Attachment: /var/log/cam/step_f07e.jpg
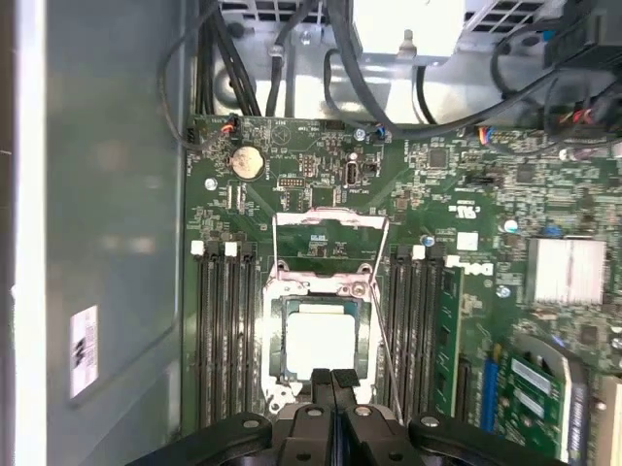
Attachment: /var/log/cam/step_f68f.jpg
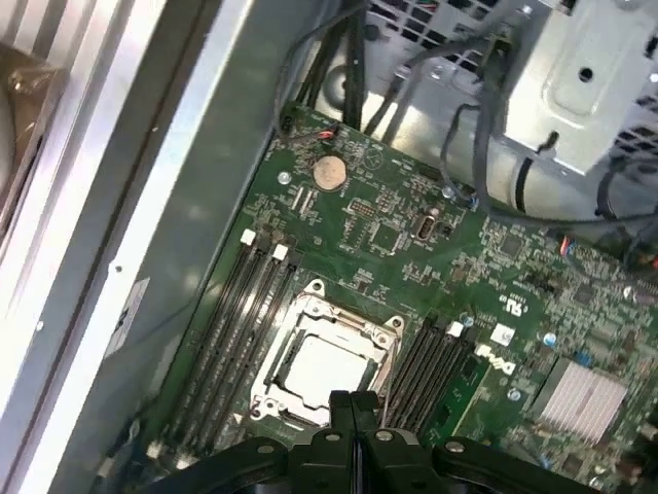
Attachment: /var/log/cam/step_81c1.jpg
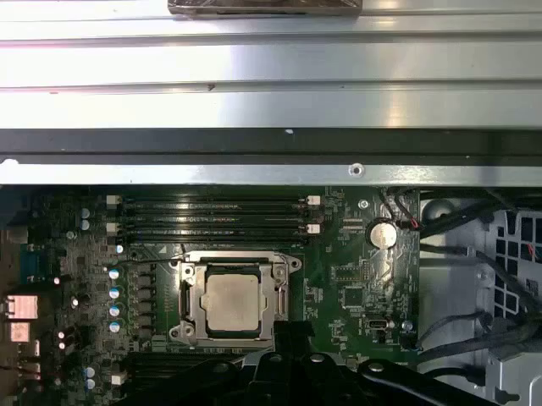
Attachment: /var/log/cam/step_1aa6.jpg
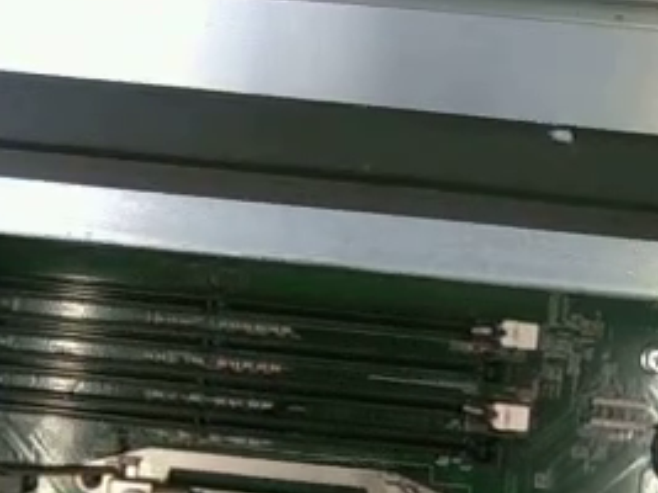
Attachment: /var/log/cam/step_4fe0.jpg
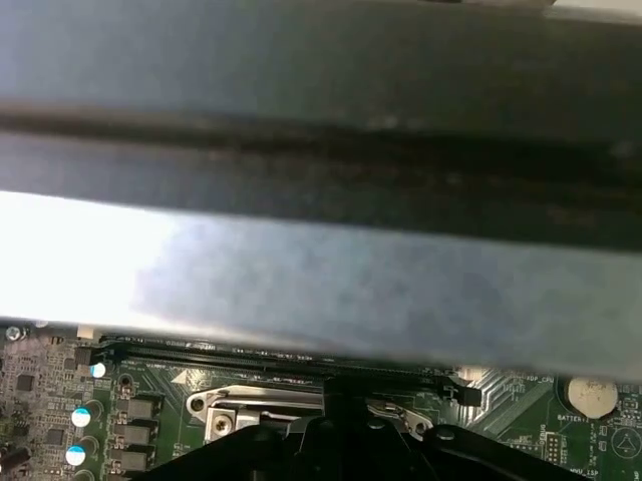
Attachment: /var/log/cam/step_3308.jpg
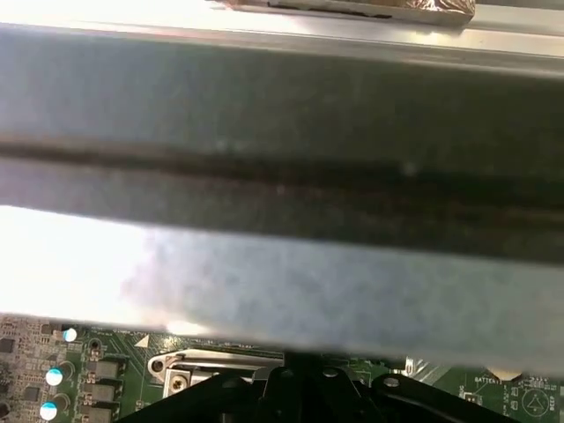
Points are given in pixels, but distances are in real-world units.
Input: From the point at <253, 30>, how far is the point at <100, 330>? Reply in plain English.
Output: Around 18.8 cm.
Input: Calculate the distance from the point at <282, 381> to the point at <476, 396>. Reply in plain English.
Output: I get 11.7 cm.
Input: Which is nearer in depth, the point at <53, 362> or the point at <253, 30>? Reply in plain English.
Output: The point at <53, 362> is closest.
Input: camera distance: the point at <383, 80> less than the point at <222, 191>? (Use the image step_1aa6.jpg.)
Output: No.
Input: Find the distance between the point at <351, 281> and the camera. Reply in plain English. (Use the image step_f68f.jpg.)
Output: Estimated at 26.0 cm.
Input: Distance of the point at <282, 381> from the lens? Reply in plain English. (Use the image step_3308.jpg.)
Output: The point at <282, 381> sits about 10.3 cm away.
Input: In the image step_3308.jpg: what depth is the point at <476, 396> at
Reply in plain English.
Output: About 16.5 cm.
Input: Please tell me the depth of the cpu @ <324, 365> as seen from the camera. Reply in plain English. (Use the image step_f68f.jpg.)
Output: Maybe 25.8 cm.
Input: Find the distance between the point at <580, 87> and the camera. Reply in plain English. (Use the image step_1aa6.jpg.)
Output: The camera is 29.3 cm from the point at <580, 87>.
